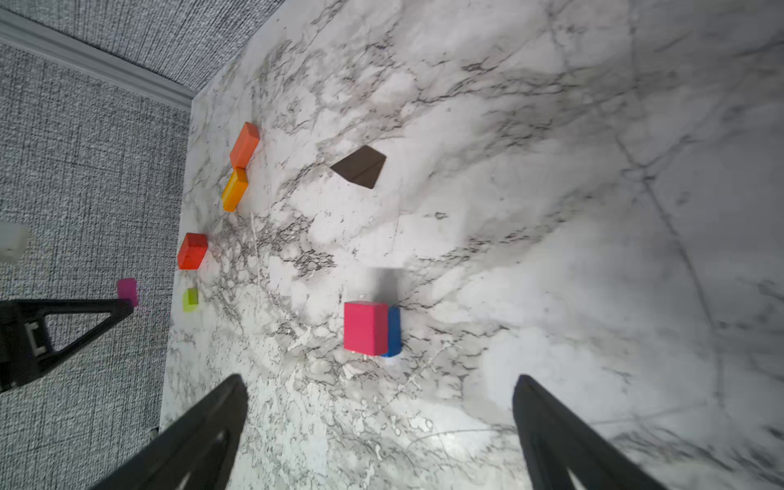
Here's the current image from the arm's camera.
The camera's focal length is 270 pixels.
If the blue block at (396, 342) slides left in the image, does the sideways gap between it and the pink block at (126, 284) get smaller?
Options: no | yes
yes
If a robot sorting these two by position mixed up its rule and ordered them left-to-right instead of right-to-left, which comes first, the dark brown block at (360, 167) or the pink block at (126, 284)?
Options: the pink block | the dark brown block
the pink block
A scan reads the image's pixels row by row starting from the bottom. Which does it reach first, the dark brown block at (360, 167) or the dark red block at (194, 243)?
Options: the dark brown block | the dark red block
the dark red block
If the image were wrongly displayed as its mirror image, which way would one look from the dark red block at (194, 243) to find the blue block at (396, 342), left or right?
Options: left | right
left
